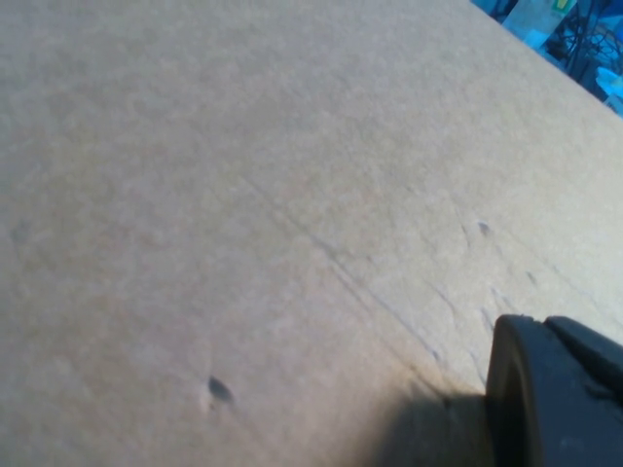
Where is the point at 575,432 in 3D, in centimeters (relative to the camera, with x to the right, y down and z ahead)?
(3.4, 2.5, 7.7)

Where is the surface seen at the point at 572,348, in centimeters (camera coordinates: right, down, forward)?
(4.5, 1.9, 10.4)

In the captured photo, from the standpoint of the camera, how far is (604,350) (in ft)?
0.328

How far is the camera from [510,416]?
10.2 cm

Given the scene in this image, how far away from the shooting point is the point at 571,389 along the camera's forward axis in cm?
8.9

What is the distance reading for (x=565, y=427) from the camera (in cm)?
7.8

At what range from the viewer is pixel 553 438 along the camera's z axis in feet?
0.247

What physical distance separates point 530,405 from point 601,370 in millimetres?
18

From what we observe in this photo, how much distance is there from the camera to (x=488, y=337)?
138 millimetres

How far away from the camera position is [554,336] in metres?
0.110

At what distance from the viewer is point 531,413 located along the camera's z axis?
82 mm

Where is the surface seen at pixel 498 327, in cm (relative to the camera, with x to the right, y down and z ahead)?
(3.6, 1.7, 11.4)

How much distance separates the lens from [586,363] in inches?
3.83
